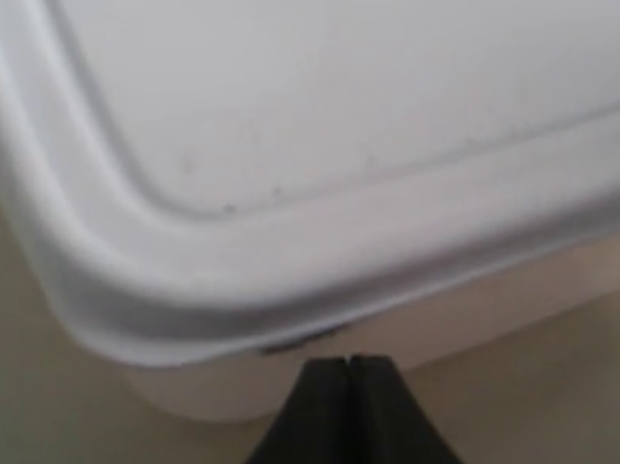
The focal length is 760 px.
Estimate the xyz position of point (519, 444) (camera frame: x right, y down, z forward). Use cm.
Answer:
(4.2, 4.2, 15.4)

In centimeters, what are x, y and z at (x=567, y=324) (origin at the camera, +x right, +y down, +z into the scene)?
(5.7, 2.1, 17.0)

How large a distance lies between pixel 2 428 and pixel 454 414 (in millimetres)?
87

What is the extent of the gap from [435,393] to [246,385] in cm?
3.9

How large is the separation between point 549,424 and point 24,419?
103 mm

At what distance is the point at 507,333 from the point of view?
0.167m

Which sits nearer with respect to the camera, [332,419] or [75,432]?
[332,419]

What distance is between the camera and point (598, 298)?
0.174 m

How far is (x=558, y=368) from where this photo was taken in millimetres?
163

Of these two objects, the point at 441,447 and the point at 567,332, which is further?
the point at 567,332

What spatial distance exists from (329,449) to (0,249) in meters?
0.104

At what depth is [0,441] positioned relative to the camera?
0.477 feet

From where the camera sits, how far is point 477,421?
0.156 m

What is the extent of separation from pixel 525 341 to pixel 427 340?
0.023 meters

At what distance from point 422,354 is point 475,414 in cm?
1.6

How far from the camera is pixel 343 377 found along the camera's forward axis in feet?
0.353

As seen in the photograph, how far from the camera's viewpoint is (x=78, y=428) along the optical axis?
0.484ft

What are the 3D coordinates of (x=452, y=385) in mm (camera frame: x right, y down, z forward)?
(30, 32, 160)

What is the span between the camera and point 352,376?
0.108m

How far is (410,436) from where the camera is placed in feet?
0.297
